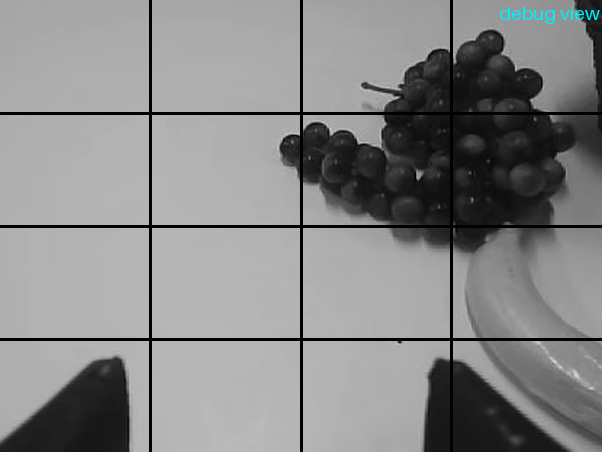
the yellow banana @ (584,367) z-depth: 351 millimeters.
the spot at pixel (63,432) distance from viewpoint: 90 millimeters.
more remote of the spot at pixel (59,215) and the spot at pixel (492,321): The spot at pixel (59,215).
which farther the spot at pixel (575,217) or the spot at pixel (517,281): The spot at pixel (575,217).
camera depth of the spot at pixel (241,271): 427 millimeters.
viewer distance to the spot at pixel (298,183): 475 millimeters.
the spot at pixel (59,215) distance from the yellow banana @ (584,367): 322 millimeters.
